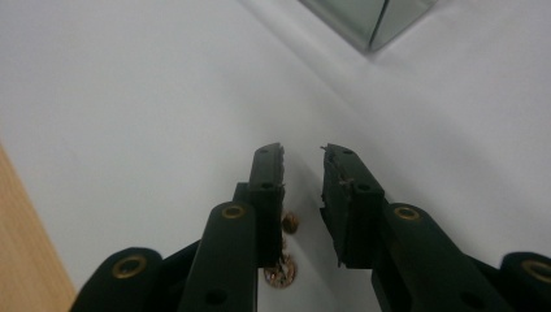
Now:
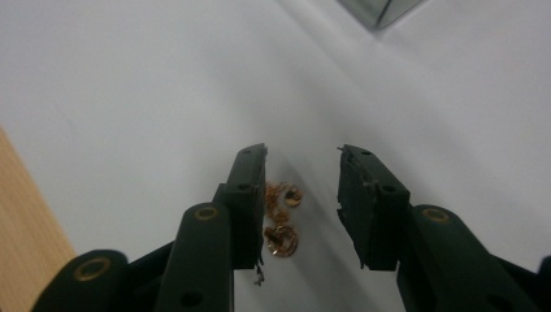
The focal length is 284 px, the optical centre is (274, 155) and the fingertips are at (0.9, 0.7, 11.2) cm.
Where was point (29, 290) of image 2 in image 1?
out of view
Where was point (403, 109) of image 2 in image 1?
[401, 129]
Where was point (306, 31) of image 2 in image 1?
[299, 58]
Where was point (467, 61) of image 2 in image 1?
[465, 79]
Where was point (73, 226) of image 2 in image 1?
[73, 258]
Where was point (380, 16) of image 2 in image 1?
[370, 39]
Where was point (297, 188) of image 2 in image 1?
[294, 215]
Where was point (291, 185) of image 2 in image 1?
[288, 211]
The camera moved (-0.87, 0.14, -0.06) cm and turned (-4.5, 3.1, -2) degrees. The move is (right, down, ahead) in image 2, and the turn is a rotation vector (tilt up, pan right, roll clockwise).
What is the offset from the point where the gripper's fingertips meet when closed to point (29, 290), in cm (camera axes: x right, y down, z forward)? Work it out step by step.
Match in image 1: out of view, so can't triangulate
Depth by eye ~ 12.9 cm
Right of the camera ~ -11.3 cm
Down from the camera ~ 6.2 cm
From the fingertips = (right, down, depth) - fingertips = (-11.3, 6.2, 12.9) - (0.9, 0.7, 11.2) = (-12.2, 5.5, 1.7) cm
Between the fingers? no
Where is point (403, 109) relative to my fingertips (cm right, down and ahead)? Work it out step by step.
Match in image 1: (401, 129)
Lens distortion: small
With the camera's turn undone = (401, 129) rotated by (4.5, -3.1, 2) degrees = (385, 111)
Parallax in x = 385 - 403 = -18 px
Pixels from centre = 385 - 274 = 111 px
Depth = (focal length * move right - pixels from centre * move ahead) / parallax = (284 * (-0.87) - 111 * (-0.06)) / (-18) = (-247.08 - (-6.66)) / (-18) = -240.42 / (-18) = 13.4 cm
Right of the camera = (x - centre x) * depth / focal length = (403 - 274) * 13.4 / 284 = 6.1 cm
Down from the camera = (y - centre y) * depth / focal length = (109 - 155) * 13.4 / 284 = -2.2 cm
From the fingertips = (right, down, depth) - fingertips = (6.1, -2.2, 13.4) - (0.9, 0.7, 11.2) = (5.2, -2.9, 2.2) cm
Between the fingers? no
